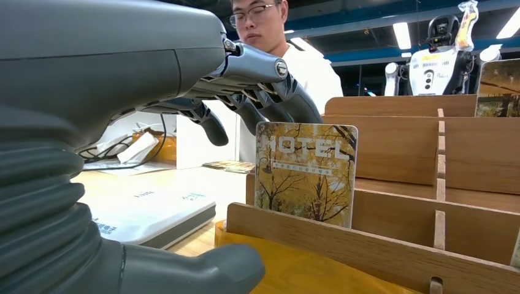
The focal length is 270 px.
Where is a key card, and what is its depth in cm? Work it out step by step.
Position in the image: (306, 173)
Endpoints: (255, 169), (355, 177)
Apparent span = √((355 − 255)² + (177 − 169)²) = 100 px
Real span ≈ 4.9 cm
Distance = focal length × real span ÷ apparent span = 270 × 4.9 ÷ 100 = 13.2 cm
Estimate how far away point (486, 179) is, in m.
0.173
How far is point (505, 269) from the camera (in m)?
0.080
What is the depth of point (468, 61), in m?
1.713
